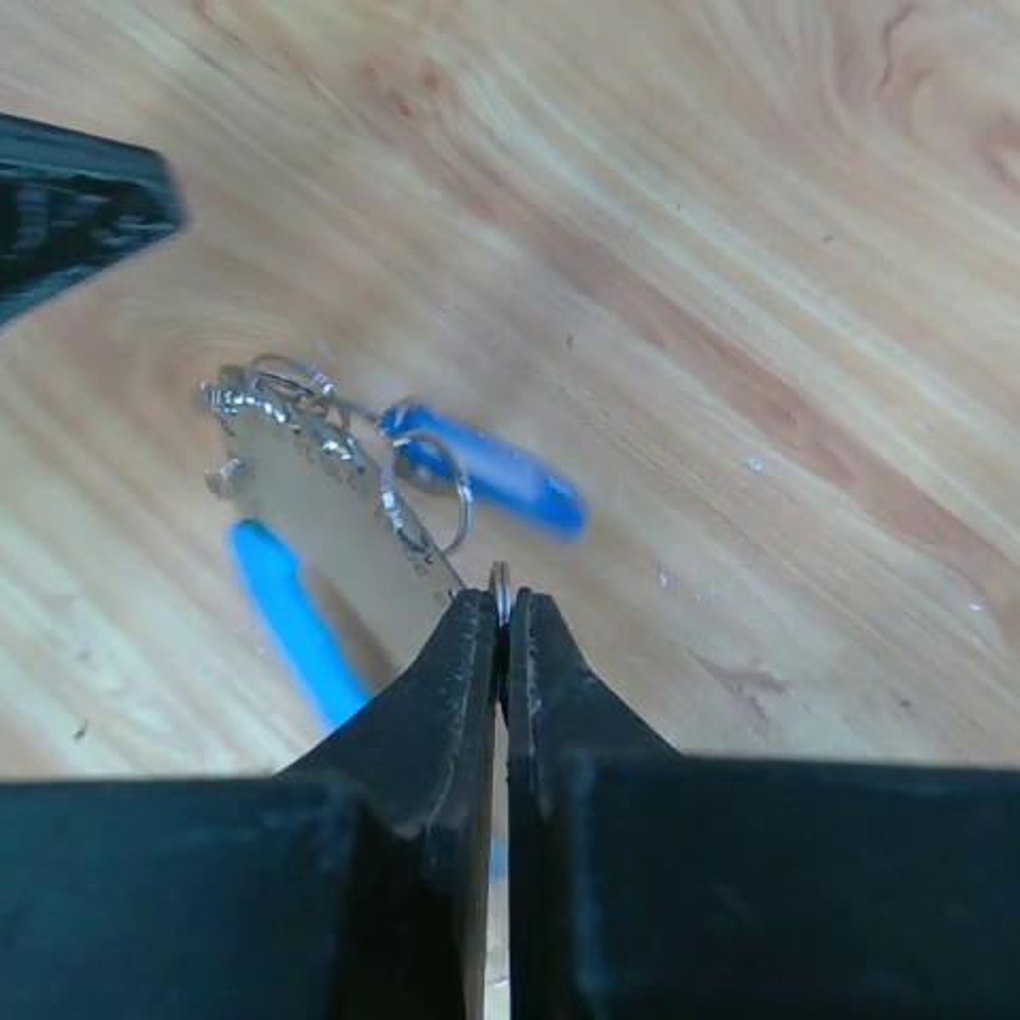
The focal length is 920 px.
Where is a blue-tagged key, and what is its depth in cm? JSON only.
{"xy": [513, 479], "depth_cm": 25.6}
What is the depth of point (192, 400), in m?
0.273
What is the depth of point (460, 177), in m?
0.264
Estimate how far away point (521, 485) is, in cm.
25.6
